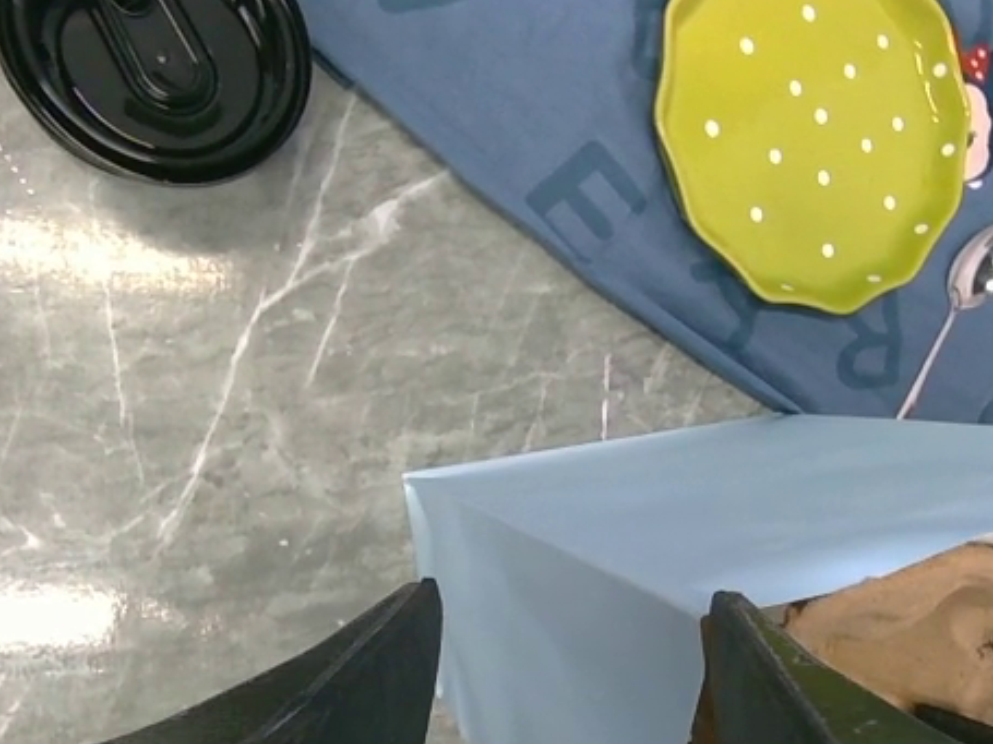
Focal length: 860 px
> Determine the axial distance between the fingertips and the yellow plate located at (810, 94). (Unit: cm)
around 36.8 centimeters
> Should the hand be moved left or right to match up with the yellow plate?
right
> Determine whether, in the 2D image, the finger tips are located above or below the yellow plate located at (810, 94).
below
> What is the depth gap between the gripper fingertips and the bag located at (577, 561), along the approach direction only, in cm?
around 3.5 centimeters
